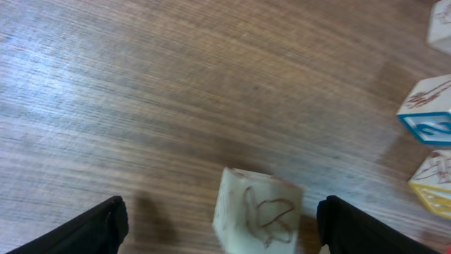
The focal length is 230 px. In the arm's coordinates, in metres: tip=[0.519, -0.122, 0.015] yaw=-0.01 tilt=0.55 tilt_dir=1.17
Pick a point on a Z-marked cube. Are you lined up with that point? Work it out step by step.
Z-marked cube: pixel (423, 113)
Spot straight below the gripper: (224, 208)
Gap right in the picture ≈ 0.119 m
Gap up in the picture ≈ 0.045 m
Picture right, in the arm's axes = (cos(yaw), sin(yaw)) = (cos(-0.01), sin(-0.01)) = (1.000, -0.010)
Picture up, in the arm's axes = (-sin(yaw), cos(yaw)) = (0.010, 1.000)
Move = gap right · picture right + gap up · picture up = 0.119 · (1.000, -0.010) + 0.045 · (0.010, 1.000) = (0.119, 0.044) m
Goal = tip + move = (0.519, -0.122) + (0.119, 0.044) = (0.638, -0.078) m
Distance to move = √(0.119² + 0.044²) = 0.127 m
Lined up (within 0.02 m)? 0.127 ≥ 0.02, so no
